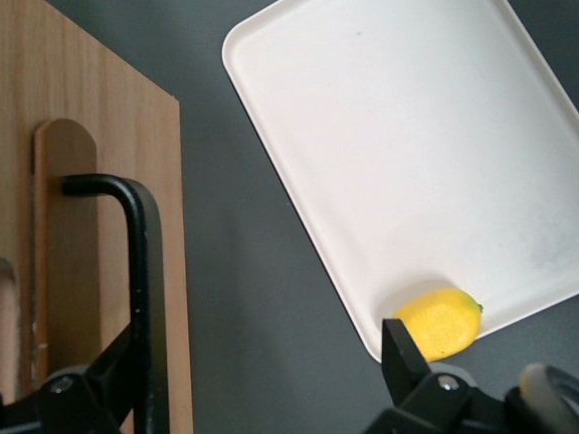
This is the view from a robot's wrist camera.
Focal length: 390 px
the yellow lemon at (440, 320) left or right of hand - right
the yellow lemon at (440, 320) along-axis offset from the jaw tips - 16.1 cm
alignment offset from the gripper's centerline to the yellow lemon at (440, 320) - right 13.7 cm, down 7.5 cm
